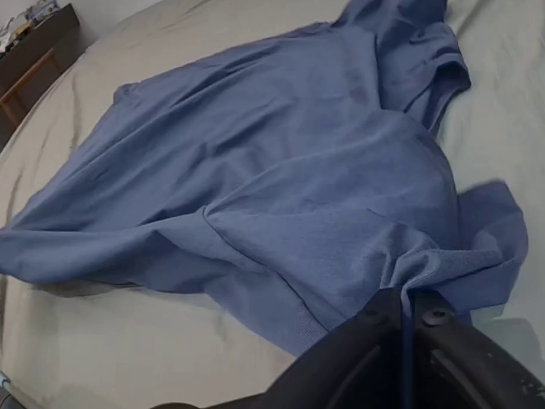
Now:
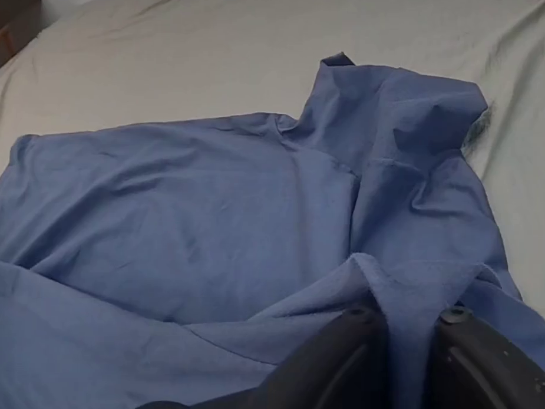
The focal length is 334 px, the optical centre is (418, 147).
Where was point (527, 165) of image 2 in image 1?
[483, 37]
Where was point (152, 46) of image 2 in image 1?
[213, 25]
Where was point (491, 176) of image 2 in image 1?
[459, 43]
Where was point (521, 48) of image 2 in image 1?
out of view
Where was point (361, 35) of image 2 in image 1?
out of view
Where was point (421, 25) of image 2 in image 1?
out of view
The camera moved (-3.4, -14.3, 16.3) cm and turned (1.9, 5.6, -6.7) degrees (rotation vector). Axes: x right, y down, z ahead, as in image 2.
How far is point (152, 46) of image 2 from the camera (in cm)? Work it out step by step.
Match in image 1: (213, 25)
Lens distortion: too large to triangulate
Depth: about 46.1 cm
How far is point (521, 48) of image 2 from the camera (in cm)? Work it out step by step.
Match in image 1: out of view, so can't triangulate
Depth: about 45.5 cm
